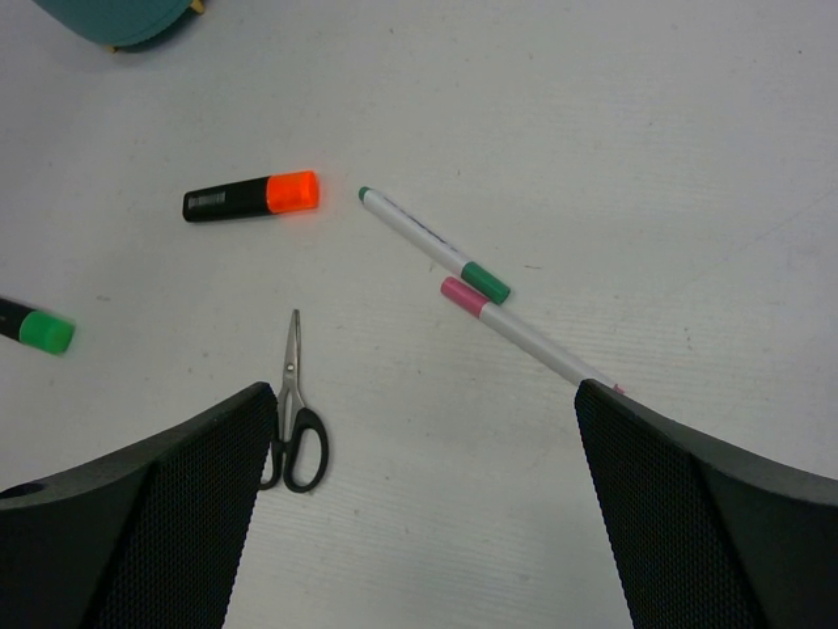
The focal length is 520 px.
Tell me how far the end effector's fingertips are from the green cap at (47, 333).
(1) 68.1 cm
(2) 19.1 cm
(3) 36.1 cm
3

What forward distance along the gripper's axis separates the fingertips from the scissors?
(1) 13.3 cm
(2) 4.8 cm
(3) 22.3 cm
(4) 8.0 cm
4

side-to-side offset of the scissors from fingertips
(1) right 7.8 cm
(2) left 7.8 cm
2

